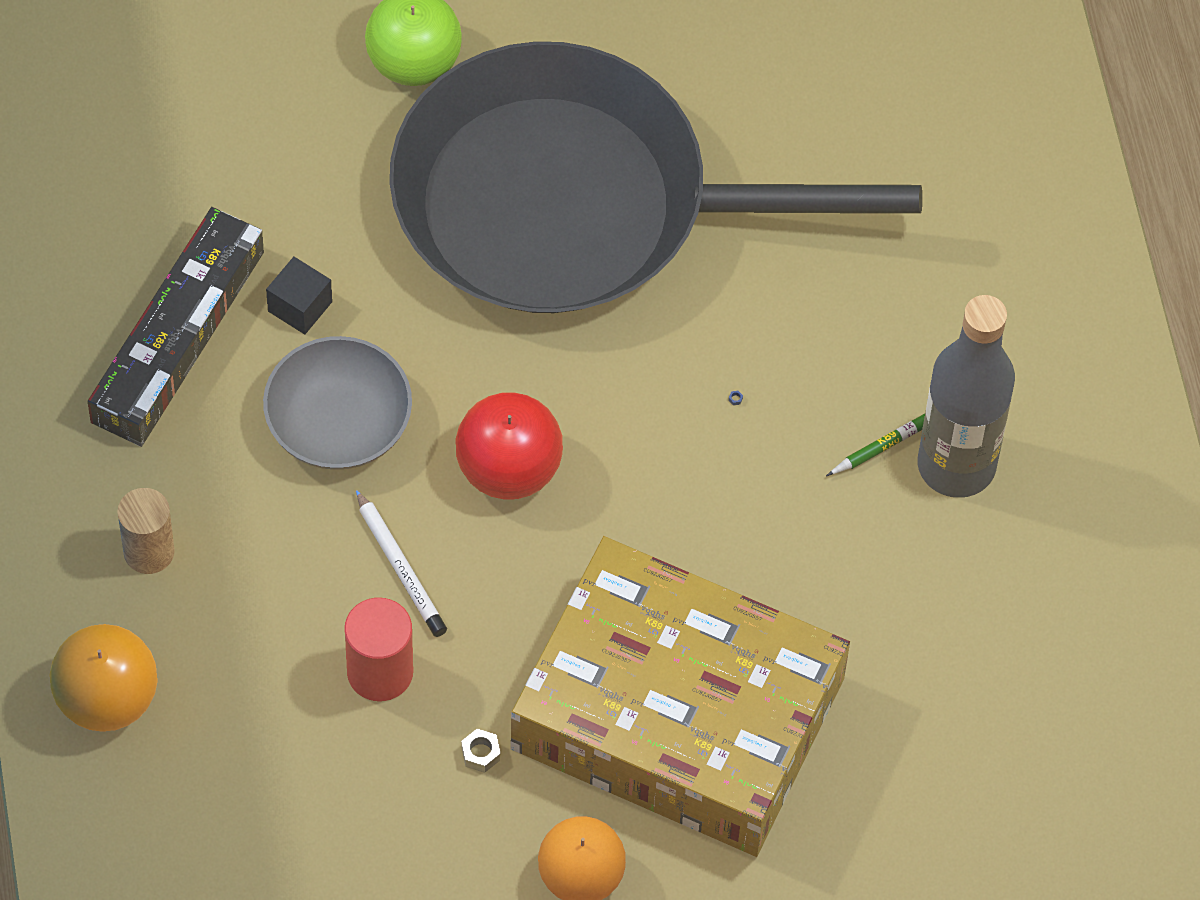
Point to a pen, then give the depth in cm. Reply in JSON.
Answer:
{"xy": [880, 445], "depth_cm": 365.4}

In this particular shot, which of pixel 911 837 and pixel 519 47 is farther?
pixel 519 47

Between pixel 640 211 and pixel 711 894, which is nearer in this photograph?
pixel 711 894

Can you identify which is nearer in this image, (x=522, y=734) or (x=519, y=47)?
(x=522, y=734)

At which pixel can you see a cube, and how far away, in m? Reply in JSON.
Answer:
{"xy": [299, 295], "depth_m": 3.673}

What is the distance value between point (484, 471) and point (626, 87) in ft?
1.196

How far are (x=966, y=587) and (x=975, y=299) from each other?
0.259 m

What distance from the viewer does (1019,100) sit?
149.91 inches

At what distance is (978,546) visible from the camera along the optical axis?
3.628 m

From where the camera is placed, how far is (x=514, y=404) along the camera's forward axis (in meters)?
3.594

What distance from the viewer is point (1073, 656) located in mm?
3588

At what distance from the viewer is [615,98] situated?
3.779m

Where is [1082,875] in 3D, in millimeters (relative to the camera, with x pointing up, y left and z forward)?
(-307, -348, 3509)

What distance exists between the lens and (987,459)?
3.602 metres

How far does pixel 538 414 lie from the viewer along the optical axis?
11.792ft

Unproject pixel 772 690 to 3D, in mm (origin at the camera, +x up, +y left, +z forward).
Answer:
(-173, -124, 3496)

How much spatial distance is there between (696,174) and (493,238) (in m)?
0.163

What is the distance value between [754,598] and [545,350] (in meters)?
0.259

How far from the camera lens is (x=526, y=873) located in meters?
3.499
